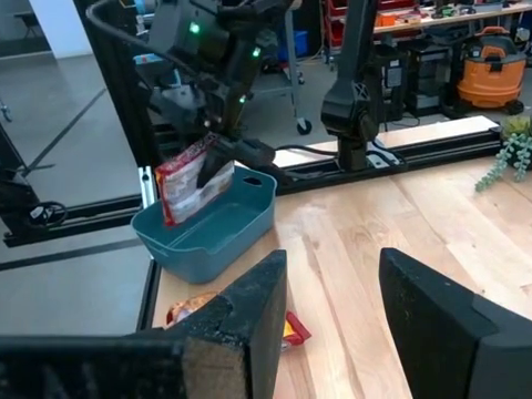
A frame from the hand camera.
In image coordinates, the gripper lies on the following side of the packet at (183,198): right.
Horizontally, the gripper falls on this side of the teal bin at (203,249) in the photo: right
